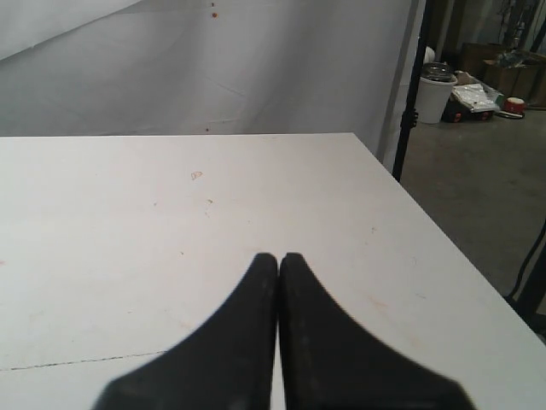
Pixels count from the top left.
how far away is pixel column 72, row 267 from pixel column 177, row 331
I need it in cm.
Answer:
Straight line: 12.6cm.
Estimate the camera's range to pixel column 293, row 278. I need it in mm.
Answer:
Roughly 99mm from the viewpoint.
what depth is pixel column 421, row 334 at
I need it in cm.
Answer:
It's 35.0cm away.
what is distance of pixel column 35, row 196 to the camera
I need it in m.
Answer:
Pixel column 35, row 196 sits about 0.481m away.
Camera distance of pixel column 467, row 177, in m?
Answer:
Its depth is about 1.883m.
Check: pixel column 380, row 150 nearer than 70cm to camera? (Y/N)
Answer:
N
